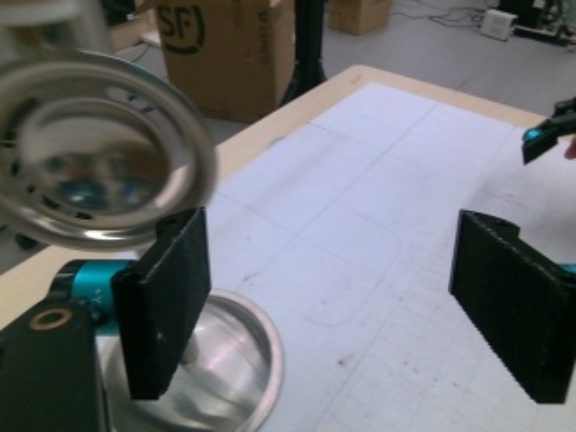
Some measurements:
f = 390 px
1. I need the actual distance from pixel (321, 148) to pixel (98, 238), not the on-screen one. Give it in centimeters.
43.3 centimeters
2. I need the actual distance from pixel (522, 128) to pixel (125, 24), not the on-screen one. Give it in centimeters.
268.4 centimeters
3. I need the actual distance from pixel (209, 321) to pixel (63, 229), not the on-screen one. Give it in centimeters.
21.4 centimeters
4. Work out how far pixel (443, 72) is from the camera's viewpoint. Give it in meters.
2.369 meters
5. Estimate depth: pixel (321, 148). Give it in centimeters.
54.8 centimeters
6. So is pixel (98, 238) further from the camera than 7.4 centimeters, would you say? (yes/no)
Yes
